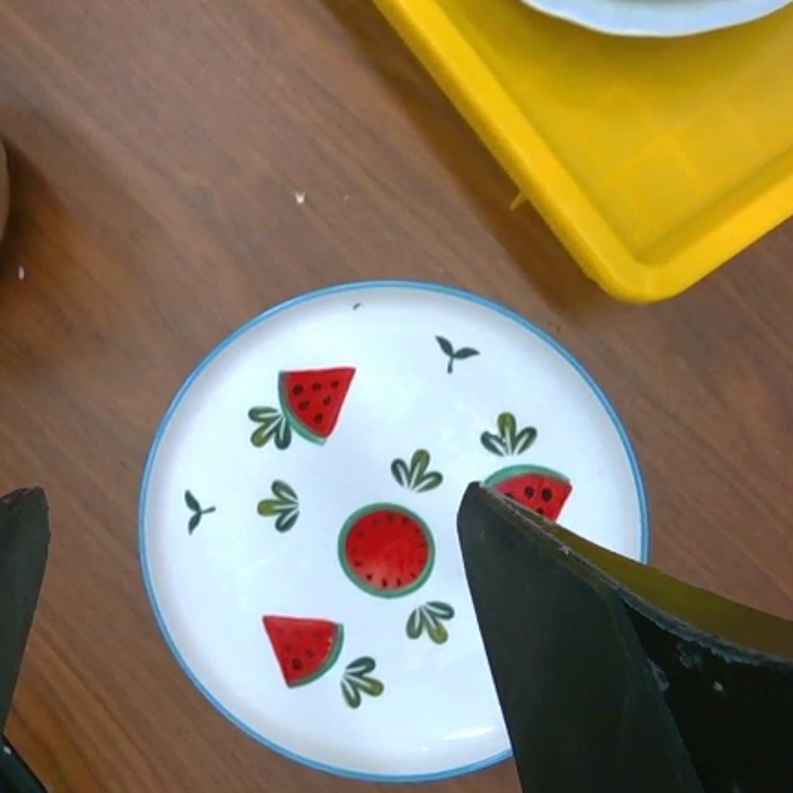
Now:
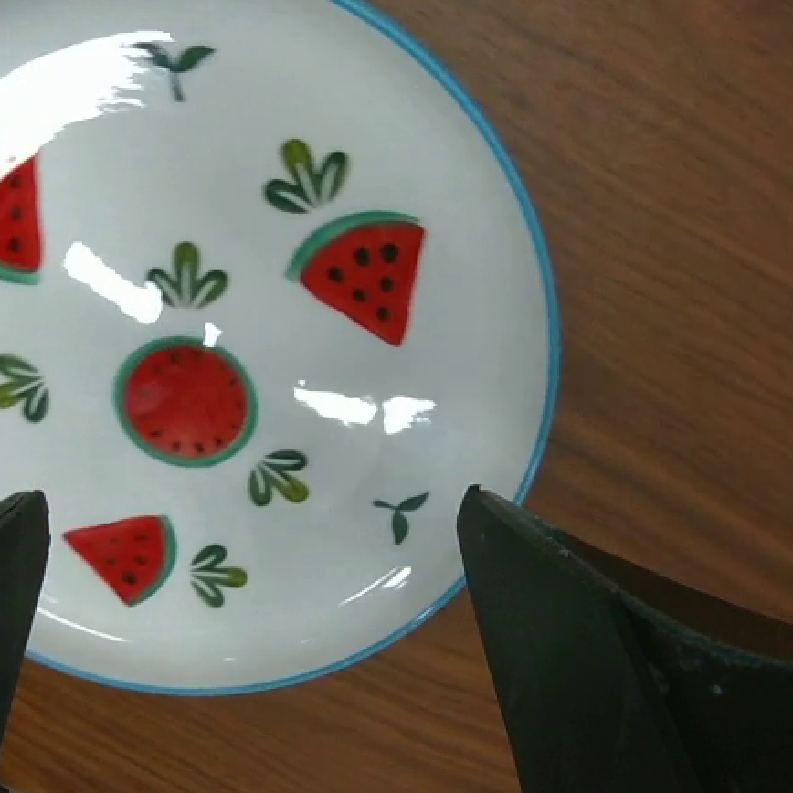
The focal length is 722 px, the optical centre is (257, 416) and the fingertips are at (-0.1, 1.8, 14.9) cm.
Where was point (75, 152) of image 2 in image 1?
[377, 380]
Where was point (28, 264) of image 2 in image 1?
[322, 431]
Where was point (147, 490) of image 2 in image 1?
[336, 602]
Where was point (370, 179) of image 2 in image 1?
[546, 449]
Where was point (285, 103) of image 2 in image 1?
[509, 393]
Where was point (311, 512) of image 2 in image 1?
[445, 654]
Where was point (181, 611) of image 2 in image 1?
[326, 702]
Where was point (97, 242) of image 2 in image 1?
[370, 432]
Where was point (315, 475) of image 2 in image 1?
[456, 627]
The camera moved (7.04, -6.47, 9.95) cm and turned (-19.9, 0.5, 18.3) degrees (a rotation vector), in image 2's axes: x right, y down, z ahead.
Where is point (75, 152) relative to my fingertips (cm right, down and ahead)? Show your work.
Same point in image 1: (377, 380)
Lens distortion: small
Without the rotation = (377, 380) rotated by (19.9, -0.5, -18.3) degrees = (320, 78)
Shift in x = 320 − 75 = 245 px
Pixels from centre = 320 − 257 = 63 px
Depth = (focal length × move right − pixels from centre × move ahead) ÷ shift = (722 × 7.04 − 63 × 9.95) ÷ 245 = (5082.88 − 626.85) ÷ 245 = 4456.03 ÷ 245 = 18.2 cm
Right of the camera = (x − centre x) × depth ÷ focal length = (75 − 257) × 18.2 ÷ 722 = -4.6 cm
Down from the camera = (y − centre y) × depth ÷ focal length = (152 − 416) × 18.2 ÷ 722 = -6.7 cm
From the fingertips = (right, down, depth) − fingertips = (-4.6, -6.7, 18.2) − (-0.1, 1.8, 14.9) = (-4.5, -8.5, 3.3) cm
Is that point where the fingertips would close? no
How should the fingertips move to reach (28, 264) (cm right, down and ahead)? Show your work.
Same point in image 1: (322, 431)
Lens distortion: small
Without the rotation = (322, 431) rotated by (19.9, -0.5, -18.3) degrees = (279, 154)
Shift in x = 279 − 28 = 251 px
Pixels from centre = 279 − 257 = 22 px
Depth = (focal length × move right − pixels from centre × move ahead) ÷ shift = (722 × 7.04 − 22 × 9.95) ÷ 251 = (5082.88 − 218.9) ÷ 251 = 4863.98 ÷ 251 = 19.4 cm
Right of the camera = (x − centre x) × depth ÷ focal length = (28 − 257) × 19.4 ÷ 722 = -6.2 cm
Down from the camera = (y − centre y) × depth ÷ focal length = (264 − 416) × 19.4 ÷ 722 = -4.1 cm
From the fingertips = (right, down, depth) − fingertips = (-6.2, -4.1, 19.4) − (-0.1, 1.8, 14.9) = (-6.1, -5.9, 4.5) cm
Is that point where the fingertips would close? no
